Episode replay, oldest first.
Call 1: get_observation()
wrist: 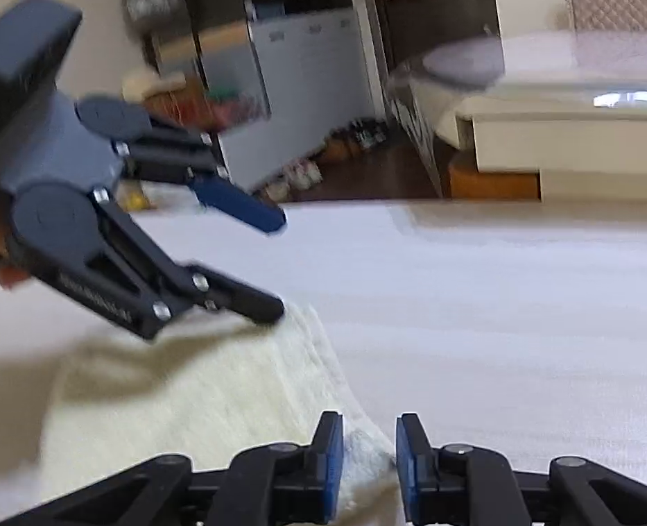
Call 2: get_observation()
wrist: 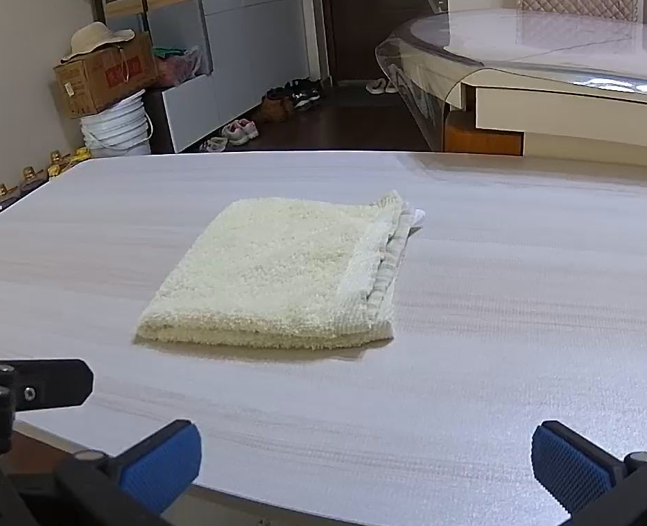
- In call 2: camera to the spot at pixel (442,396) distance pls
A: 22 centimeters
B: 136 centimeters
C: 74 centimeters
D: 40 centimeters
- A
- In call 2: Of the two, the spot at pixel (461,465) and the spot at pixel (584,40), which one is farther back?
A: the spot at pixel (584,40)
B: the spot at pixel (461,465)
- A
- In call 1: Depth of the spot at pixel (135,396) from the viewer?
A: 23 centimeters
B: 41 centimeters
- A
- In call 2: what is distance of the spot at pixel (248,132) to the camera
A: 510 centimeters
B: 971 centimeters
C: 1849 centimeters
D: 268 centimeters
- D
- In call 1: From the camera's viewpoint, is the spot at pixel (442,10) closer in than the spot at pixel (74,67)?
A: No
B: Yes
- A
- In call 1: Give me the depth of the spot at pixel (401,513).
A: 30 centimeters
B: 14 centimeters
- B
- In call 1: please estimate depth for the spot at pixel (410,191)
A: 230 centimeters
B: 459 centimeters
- A
